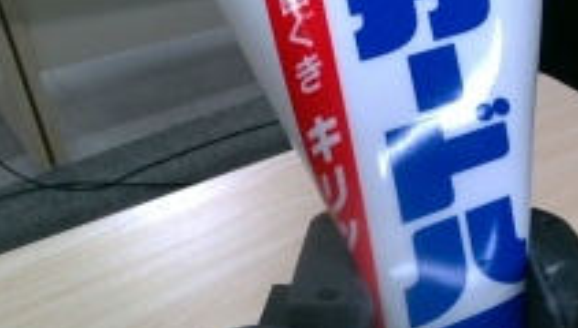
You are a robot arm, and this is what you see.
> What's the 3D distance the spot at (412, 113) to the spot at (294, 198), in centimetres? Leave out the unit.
32.2
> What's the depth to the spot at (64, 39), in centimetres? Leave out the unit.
142.7
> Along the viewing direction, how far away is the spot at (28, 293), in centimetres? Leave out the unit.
33.8
